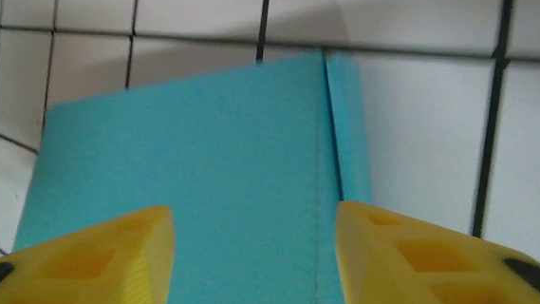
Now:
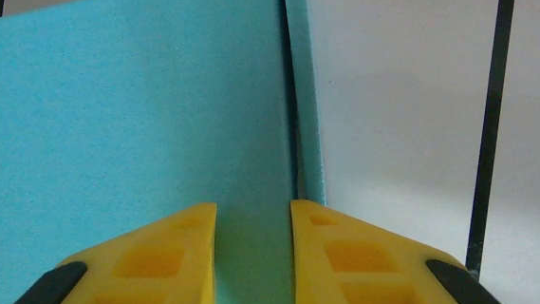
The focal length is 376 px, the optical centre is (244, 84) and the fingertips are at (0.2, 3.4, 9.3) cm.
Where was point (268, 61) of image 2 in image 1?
[314, 129]
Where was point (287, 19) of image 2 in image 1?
[330, 101]
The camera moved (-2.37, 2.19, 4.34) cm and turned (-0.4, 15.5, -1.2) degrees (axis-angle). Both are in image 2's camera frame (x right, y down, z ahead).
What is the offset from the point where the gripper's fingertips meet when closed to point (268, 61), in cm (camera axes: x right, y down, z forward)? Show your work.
Same point in image 1: (314, 129)
Lens distortion: small
With the camera's turn undone = (314, 129) rotated by (0.4, -15.5, 1.2) degrees = (210, 126)
Parallax in y = 126 - 61 = 65 px
Pixels from centre = 126 - 84 = 42 px
Depth = (focal length · move down - pixels from centre · move ahead) / parallax = (376 · 2.19 - 42 · 4.34) / 65 = (823.44 - 182.28) / 65 = 641.16 / 65 = 9.9 cm
Right of the camera = (x - centre x) · depth / focal length = (268 - 244) · 9.9 / 376 = 0.6 cm
Down from the camera = (y - centre y) · depth / focal length = (61 - 84) · 9.9 / 376 = -0.6 cm
Offset = (right, down, depth) - fingertips = (0.6, -0.6, 9.9) - (0.2, 3.4, 9.3) = (0.4, -4.0, 0.6) cm
Is that point where the fingertips would close? no
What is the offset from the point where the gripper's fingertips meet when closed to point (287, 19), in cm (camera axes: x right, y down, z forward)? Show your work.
Same point in image 1: (330, 101)
Lens distortion: small
With the camera's turn undone = (330, 101) rotated by (0.4, -15.5, 1.2) degrees = (226, 99)
Parallax in y = 99 - 19 = 80 px
Pixels from centre = 99 - 84 = 15 px
Depth = (focal length · move down - pixels from centre · move ahead) / parallax = (376 · 2.19 - 15 · 4.34) / 80 = (823.44 - 65.1) / 80 = 758.34 / 80 = 9.5 cm
Right of the camera = (x - centre x) · depth / focal length = (287 - 244) · 9.5 / 376 = 1.1 cm
Down from the camera = (y - centre y) · depth / focal length = (19 - 84) · 9.5 / 376 = -1.6 cm
Offset = (right, down, depth) - fingertips = (1.1, -1.6, 9.5) - (0.2, 3.4, 9.3) = (0.9, -5.0, 0.2) cm
Is that point where the fingertips would close? no
